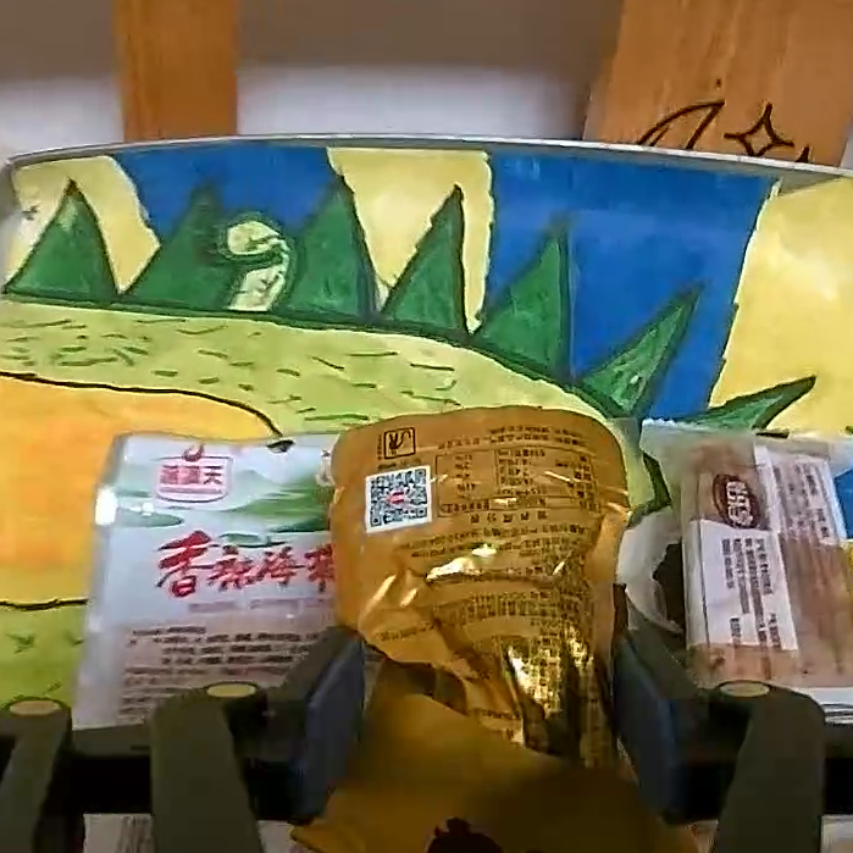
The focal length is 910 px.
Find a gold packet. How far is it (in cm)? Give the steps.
Position in the image: (478, 525)
Edge pixels: (336, 573), (612, 589)
Span in pixels = √((612 − 336)² + (589 − 573)²) = 276 px
Actual span ≈ 5.2 cm
Distance = focal length × actual span ÷ span in pixels = 910 × 5.2 ÷ 276 = 17.1 cm
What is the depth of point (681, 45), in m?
0.328
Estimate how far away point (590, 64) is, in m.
0.348
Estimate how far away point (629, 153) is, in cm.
29.1
